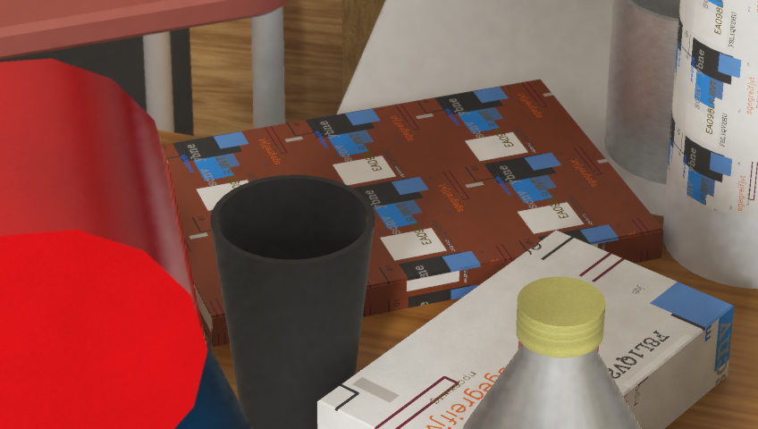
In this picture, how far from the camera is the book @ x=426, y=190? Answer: 50.4 inches
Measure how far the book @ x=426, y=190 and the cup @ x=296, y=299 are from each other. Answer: 8.3 inches
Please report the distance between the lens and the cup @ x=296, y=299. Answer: 42.7 inches
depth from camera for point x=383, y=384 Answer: 43.5 inches
